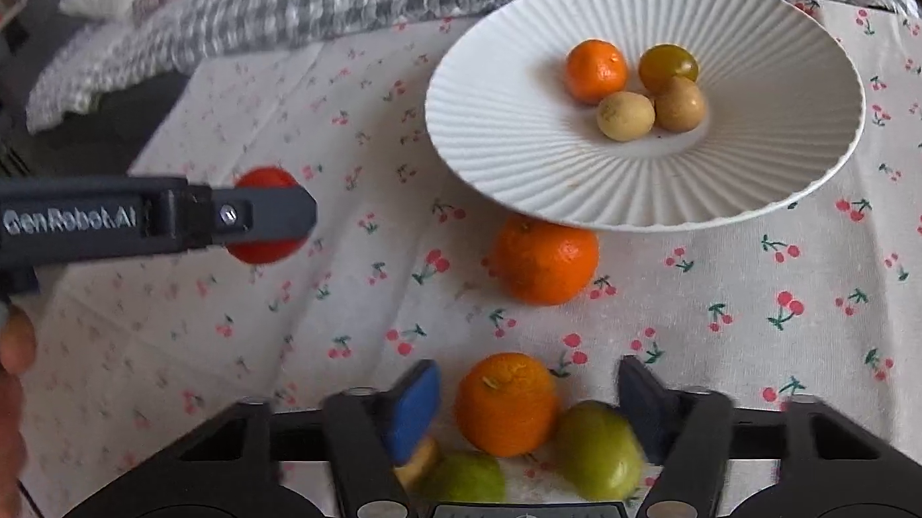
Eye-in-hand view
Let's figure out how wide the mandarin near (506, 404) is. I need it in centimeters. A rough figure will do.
I'd put it at 3 cm.
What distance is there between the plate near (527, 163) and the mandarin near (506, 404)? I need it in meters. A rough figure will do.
0.11 m or so.
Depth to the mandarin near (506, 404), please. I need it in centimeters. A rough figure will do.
15 cm, roughly.
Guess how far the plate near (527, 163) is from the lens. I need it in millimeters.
216 mm or so.
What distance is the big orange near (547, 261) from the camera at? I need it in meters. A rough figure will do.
Somewhere near 0.18 m.
